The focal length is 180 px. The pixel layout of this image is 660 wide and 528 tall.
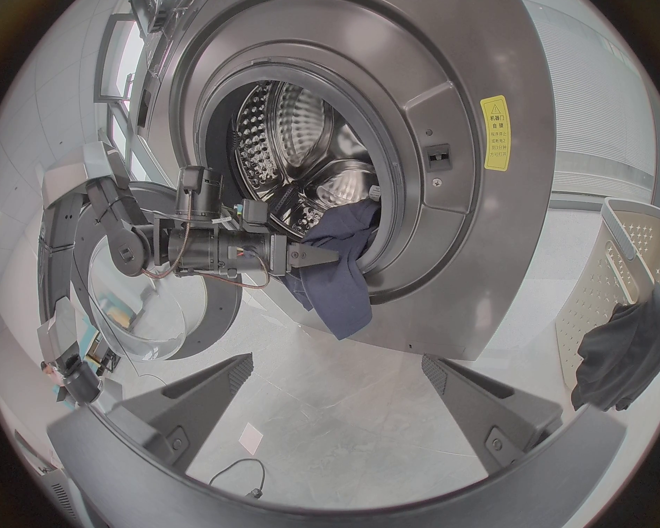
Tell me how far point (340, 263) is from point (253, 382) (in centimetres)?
58.5

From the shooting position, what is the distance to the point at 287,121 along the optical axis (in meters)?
0.419

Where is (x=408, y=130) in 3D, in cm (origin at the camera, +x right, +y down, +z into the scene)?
(6.1, -10.5, 11.5)

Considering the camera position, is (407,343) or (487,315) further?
(407,343)

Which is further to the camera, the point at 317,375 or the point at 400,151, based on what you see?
the point at 317,375

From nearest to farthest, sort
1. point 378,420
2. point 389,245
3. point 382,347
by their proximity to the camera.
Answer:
point 389,245 → point 378,420 → point 382,347

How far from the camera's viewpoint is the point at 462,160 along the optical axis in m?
0.108

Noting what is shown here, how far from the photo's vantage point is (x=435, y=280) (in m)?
0.208

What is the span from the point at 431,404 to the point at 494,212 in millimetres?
432

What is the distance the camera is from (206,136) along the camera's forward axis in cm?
19.1

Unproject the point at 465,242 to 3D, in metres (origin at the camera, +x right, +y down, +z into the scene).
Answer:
(0.134, -0.022, 0.154)

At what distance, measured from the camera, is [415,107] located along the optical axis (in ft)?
0.325

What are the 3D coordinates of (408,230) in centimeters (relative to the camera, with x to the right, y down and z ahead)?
(8.4, -3.6, 18.3)

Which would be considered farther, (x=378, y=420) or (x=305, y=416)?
(x=305, y=416)

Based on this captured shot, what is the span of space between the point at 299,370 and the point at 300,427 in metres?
0.177

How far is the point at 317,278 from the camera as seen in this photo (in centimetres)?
26.9

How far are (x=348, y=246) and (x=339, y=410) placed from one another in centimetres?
42.9

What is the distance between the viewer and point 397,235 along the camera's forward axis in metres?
0.193

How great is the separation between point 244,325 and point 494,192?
92.0 centimetres

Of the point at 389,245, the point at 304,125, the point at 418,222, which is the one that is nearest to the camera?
the point at 418,222

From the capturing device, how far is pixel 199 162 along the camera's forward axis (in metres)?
0.234

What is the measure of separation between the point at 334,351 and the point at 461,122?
1.918 ft

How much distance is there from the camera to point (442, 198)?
0.140m
